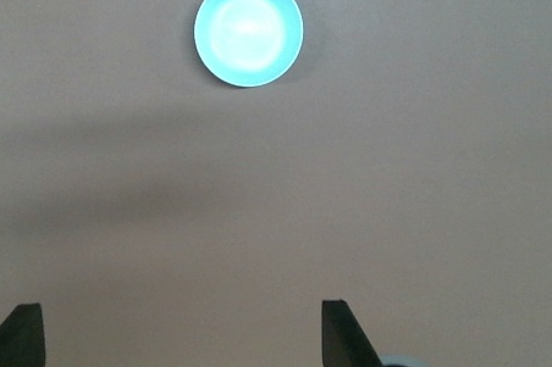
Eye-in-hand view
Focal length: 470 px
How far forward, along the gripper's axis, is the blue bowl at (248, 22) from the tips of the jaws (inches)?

16.3in

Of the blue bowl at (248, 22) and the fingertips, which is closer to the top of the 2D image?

the blue bowl at (248, 22)

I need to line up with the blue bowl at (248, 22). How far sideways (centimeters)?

right: 5.5cm

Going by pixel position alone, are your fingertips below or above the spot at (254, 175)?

below

